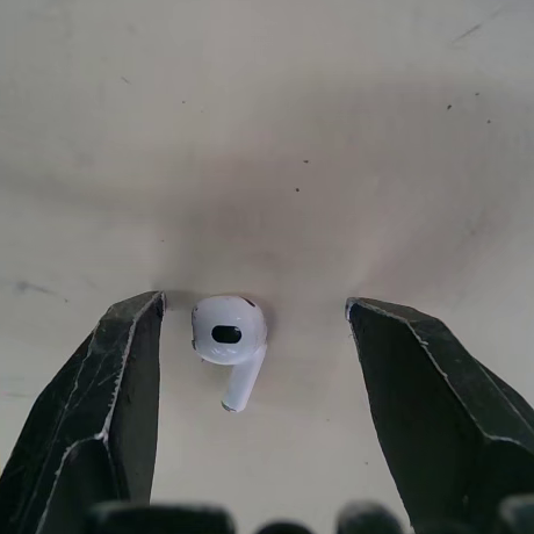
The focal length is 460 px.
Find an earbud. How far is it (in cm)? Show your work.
Pixel: (229, 330)
Edge pixels: (200, 354), (264, 354)
Size in the image = 264 - 200 = 64 px
Physical size ≈ 1.5 cm
Distance from the camera = focal length × physical size / size in the image = 460 × 1.5 / 64 = 10.8 cm
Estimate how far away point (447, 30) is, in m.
0.085
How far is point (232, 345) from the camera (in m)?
0.105
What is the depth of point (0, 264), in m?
0.107
